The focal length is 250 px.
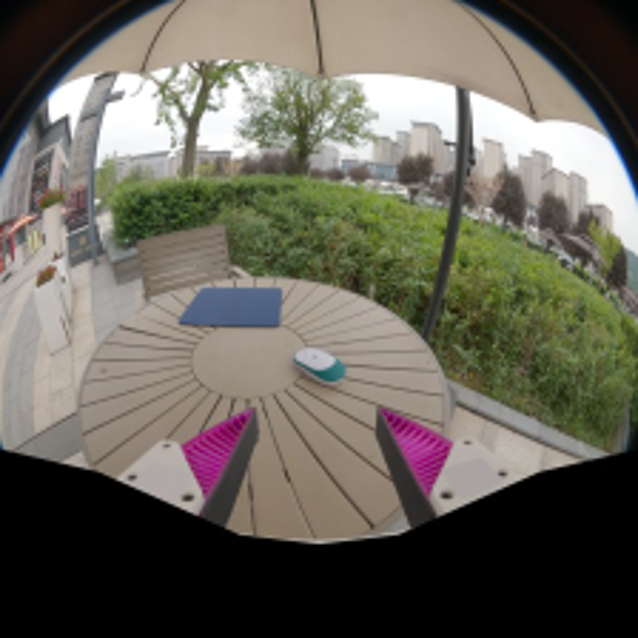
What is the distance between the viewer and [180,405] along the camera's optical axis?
342 mm

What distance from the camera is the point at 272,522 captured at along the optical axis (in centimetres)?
21.3

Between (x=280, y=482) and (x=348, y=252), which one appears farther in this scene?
(x=348, y=252)

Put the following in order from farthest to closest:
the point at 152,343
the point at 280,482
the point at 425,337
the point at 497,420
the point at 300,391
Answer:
the point at 497,420, the point at 425,337, the point at 152,343, the point at 300,391, the point at 280,482

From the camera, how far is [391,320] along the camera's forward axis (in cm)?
63.4

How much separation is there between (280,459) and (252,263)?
97.45 inches

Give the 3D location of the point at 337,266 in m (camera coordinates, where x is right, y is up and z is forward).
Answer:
(0.151, 0.430, 2.045)

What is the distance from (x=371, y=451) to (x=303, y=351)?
22.8 centimetres

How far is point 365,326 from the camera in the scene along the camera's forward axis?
0.60 m

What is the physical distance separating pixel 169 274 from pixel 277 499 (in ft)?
3.65

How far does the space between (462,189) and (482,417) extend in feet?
4.08

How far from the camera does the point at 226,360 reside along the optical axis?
45.3 centimetres

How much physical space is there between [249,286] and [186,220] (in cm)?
305.7

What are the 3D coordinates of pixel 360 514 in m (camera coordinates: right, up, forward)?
(0.051, -0.242, 0.232)

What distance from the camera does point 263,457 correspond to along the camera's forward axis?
29.6cm

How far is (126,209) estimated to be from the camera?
2.21m

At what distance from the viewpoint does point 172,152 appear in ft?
11.97

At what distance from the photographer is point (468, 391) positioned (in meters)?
1.32

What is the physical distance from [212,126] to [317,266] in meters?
4.44

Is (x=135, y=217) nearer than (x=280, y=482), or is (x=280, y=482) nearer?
(x=280, y=482)

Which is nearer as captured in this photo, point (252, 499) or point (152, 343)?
point (252, 499)

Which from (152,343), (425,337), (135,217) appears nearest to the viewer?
(152,343)

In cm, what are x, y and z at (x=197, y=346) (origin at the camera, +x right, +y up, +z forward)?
(-25.5, -5.9, 47.9)
